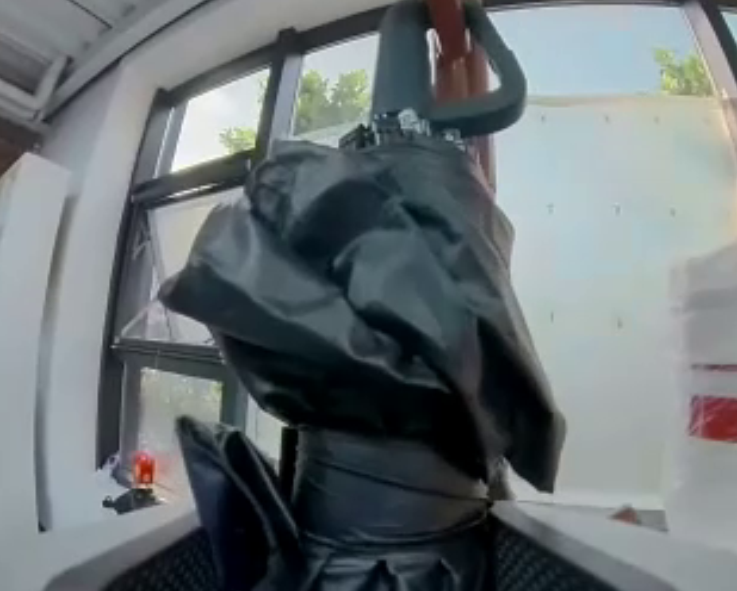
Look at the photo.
In three-dimensional space, how far apart are the spot at (151, 496) and the spot at (129, 213)?
Options: 83.8 centimeters | 145.5 centimeters | 438.1 centimeters | 252.5 centimeters
Answer: 145.5 centimeters
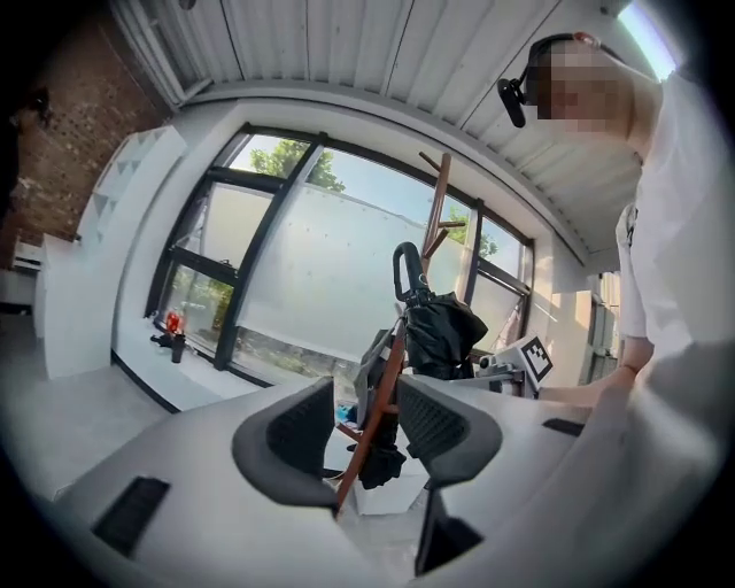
In three-dimensional space, how far apart are the spot at (218, 225) and the spot at (378, 159)?
Options: 158.4 centimeters | 293.6 centimeters
Answer: 158.4 centimeters
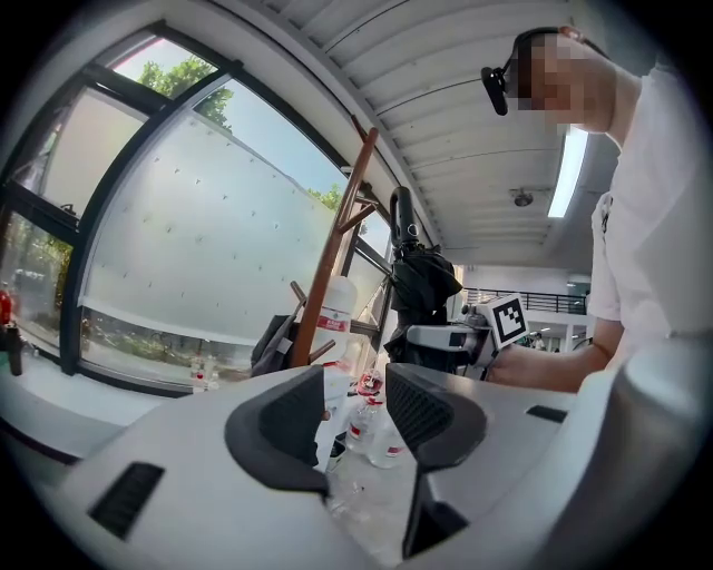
In three-dimensional space, how far apart are the spot at (244, 353) and the spot at (372, 317)?
Options: 156.5 centimeters | 304.2 centimeters
Answer: 156.5 centimeters
